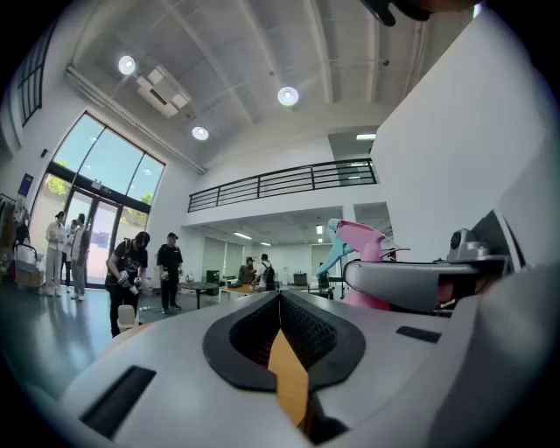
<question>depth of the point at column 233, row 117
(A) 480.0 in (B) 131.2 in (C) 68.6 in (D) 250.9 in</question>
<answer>(B) 131.2 in</answer>
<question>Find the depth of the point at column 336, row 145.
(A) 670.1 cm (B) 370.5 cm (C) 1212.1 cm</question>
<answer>(B) 370.5 cm</answer>
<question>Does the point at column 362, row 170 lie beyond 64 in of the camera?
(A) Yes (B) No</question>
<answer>(A) Yes</answer>
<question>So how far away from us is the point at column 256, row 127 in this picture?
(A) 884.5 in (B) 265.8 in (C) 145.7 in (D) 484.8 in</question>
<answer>(C) 145.7 in</answer>
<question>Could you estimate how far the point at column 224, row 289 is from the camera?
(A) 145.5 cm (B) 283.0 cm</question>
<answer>(B) 283.0 cm</answer>
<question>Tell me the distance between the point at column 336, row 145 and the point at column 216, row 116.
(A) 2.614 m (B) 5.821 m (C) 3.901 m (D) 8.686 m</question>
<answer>(C) 3.901 m</answer>
